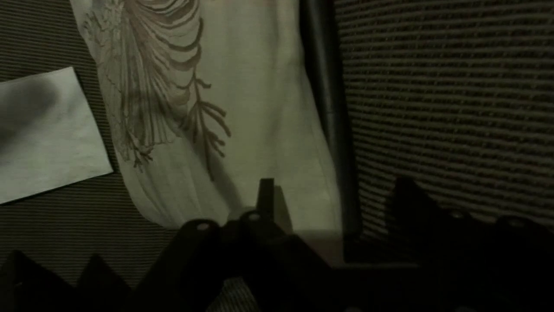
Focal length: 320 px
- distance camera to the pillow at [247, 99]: 0.182 m
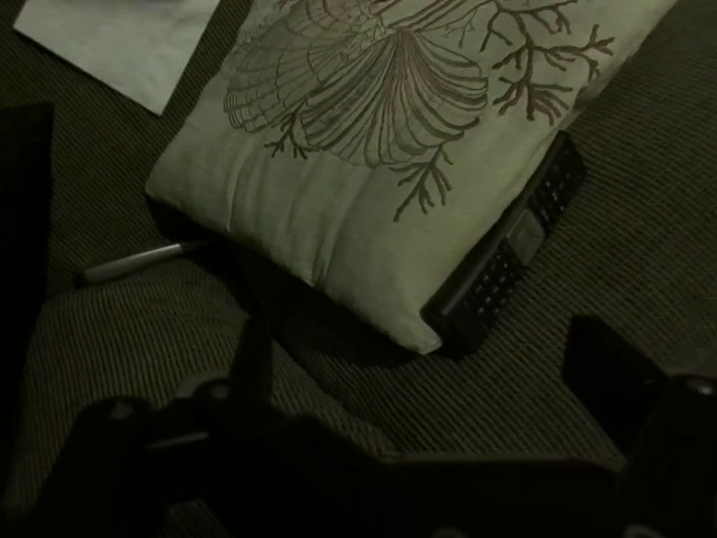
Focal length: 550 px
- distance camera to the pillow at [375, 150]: 0.444 m
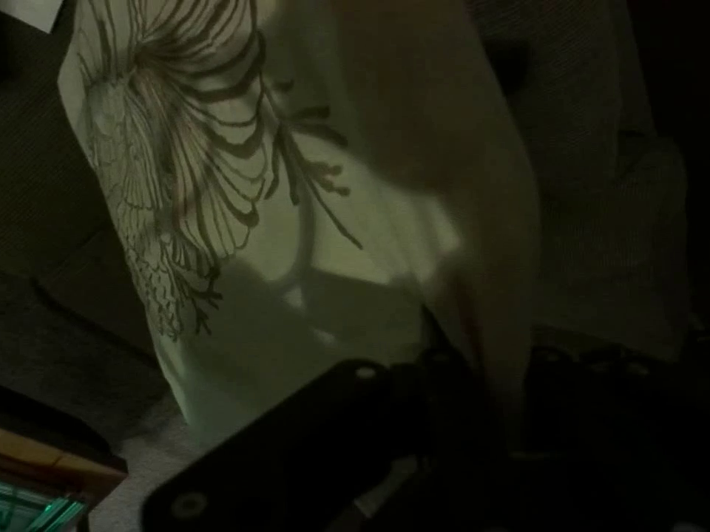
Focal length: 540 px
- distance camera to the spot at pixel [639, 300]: 0.978 m
